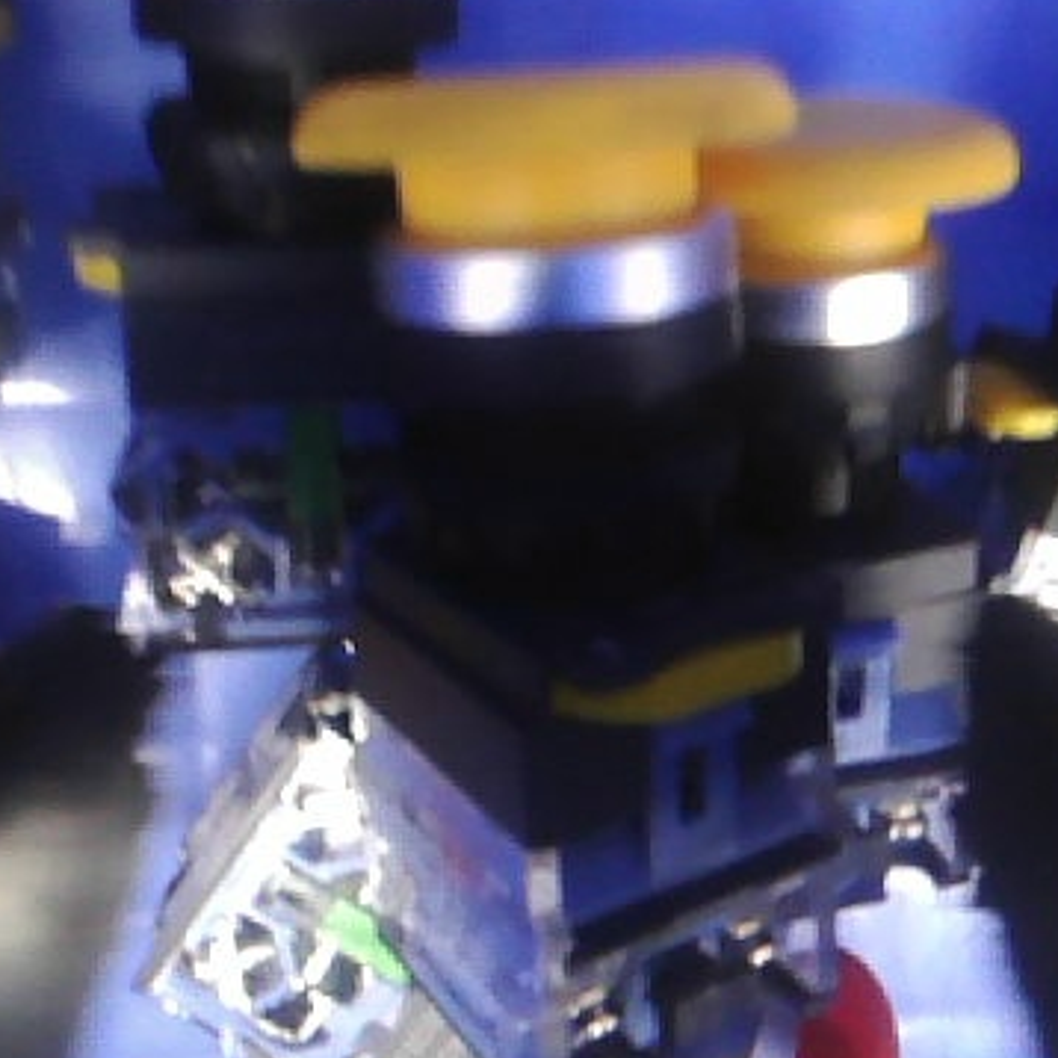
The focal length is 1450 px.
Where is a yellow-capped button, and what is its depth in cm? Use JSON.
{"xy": [527, 158], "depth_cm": 9.9}
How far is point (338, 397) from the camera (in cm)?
12.7
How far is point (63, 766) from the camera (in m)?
0.099
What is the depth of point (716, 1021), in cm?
11.1
